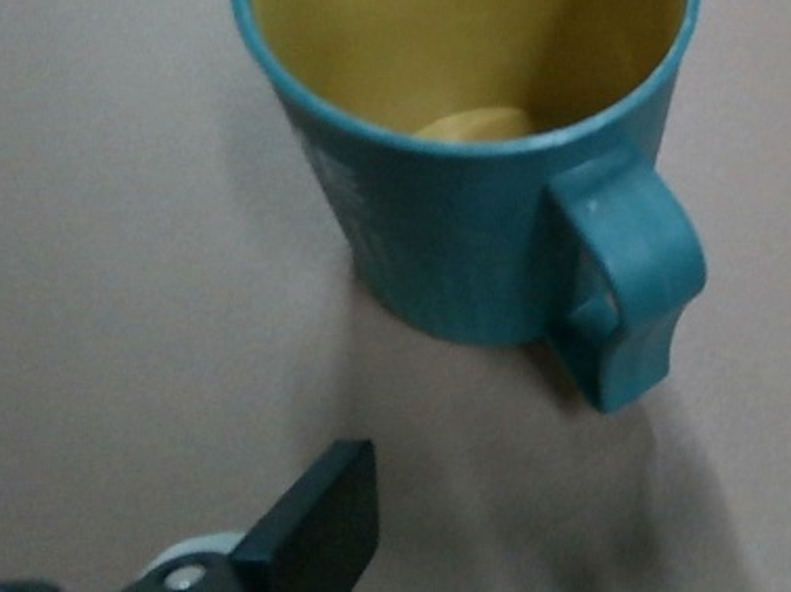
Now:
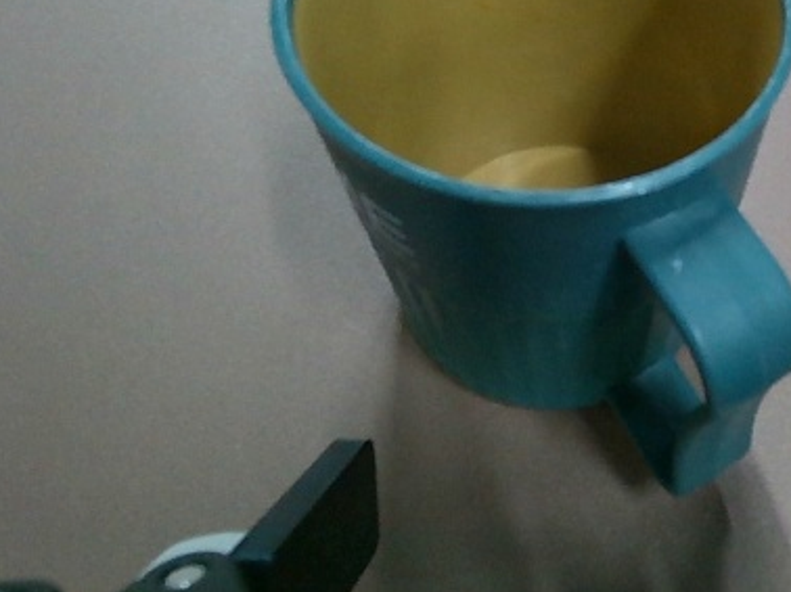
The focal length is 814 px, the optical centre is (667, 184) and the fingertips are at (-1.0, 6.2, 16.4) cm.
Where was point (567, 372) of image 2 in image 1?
[506, 309]
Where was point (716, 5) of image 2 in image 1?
out of view
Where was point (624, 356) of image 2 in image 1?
[556, 294]
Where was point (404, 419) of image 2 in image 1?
[359, 357]
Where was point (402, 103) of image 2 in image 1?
[353, 67]
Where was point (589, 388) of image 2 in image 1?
[527, 324]
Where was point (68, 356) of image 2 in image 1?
[39, 310]
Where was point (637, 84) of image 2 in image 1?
[568, 50]
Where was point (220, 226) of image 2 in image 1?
[178, 185]
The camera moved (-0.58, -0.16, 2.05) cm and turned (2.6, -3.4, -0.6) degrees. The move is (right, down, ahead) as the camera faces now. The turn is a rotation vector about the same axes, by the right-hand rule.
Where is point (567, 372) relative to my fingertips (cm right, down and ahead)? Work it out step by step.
Match in image 1: (506, 309)
Lens distortion: small
With the camera's turn undone = (506, 309) rotated by (-2.6, 3.4, 0.6) degrees = (553, 344)
Parallax in y = 344 - 372 = -28 px
Pixels from centre = 344 - 184 = 160 px
Depth = (focal length * move down - pixels from centre * move ahead) / parallax = (814 * (-0.16) - 160 * 2.05) / (-28) = (-130.24 - 328) / (-28) = -458.24 / (-28) = 16.4 cm
Right of the camera = (x - centre x) * depth / focal length = (567 - 667) * 16.4 / 814 = -2.0 cm
Down from the camera = (y - centre y) * depth / focal length = (372 - 184) * 16.4 / 814 = 3.8 cm
From the fingertips = (right, down, depth) - fingertips = (-2.0, 3.8, 16.4) - (-1.0, 6.2, 16.4) = (-1.0, -2.4, 0.0) cm
Between the fingers? no
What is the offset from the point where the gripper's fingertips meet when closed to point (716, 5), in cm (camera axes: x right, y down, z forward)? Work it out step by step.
Match in image 1: out of view, so can't triangulate
Estimated depth ~ 15.7 cm
Right of the camera = (x - centre x) * depth / focal length = (716 - 667) * 15.7 / 814 = 0.9 cm
Down from the camera = (y - centre y) * depth / focal length = (5 - 184) * 15.7 / 814 = -3.5 cm
From the fingertips = (right, down, depth) - fingertips = (0.9, -3.5, 15.7) - (-1.0, 6.2, 16.4) = (1.9, -9.7, -0.7) cm
Between the fingers? no
